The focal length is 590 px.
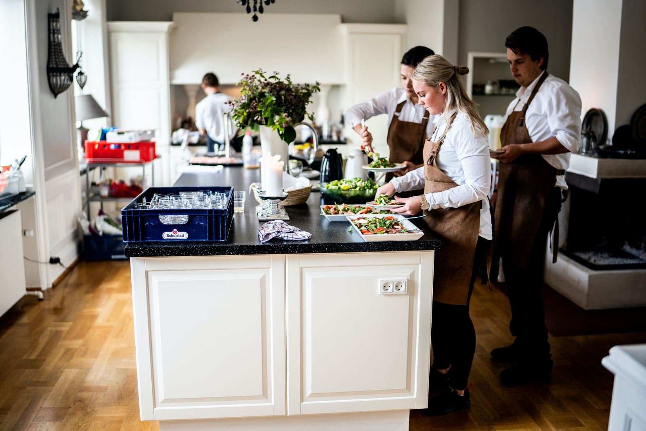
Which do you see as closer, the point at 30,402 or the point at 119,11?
the point at 30,402

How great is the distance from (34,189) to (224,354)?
266 cm

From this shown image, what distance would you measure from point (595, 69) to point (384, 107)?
177cm

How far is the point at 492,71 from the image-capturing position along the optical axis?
6625 millimetres

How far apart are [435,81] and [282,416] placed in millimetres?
1534

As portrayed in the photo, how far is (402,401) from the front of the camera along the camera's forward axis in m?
2.53

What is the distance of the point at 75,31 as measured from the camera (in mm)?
6664

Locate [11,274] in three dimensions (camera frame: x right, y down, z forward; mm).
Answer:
(-2044, 385, 3891)

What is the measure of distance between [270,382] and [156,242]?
749 millimetres

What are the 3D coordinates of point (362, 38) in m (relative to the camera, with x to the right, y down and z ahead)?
(0.49, -2.21, 7.41)

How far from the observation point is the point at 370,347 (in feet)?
8.04

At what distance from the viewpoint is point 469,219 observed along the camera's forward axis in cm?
249

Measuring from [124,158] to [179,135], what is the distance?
1831mm

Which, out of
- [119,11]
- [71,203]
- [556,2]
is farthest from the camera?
[119,11]

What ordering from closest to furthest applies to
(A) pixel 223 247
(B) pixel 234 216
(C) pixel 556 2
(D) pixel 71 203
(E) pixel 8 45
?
1. (A) pixel 223 247
2. (B) pixel 234 216
3. (E) pixel 8 45
4. (D) pixel 71 203
5. (C) pixel 556 2

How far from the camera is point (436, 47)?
6270mm

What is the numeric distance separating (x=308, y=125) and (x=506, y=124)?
3.89 feet

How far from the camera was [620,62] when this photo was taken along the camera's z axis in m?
4.04

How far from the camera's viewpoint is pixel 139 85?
7.18 metres

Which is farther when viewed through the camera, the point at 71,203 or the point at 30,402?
the point at 71,203

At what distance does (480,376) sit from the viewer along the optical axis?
316cm

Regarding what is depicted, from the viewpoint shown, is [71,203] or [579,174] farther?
[71,203]

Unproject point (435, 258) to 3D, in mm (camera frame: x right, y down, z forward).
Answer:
(494, 187, 2592)
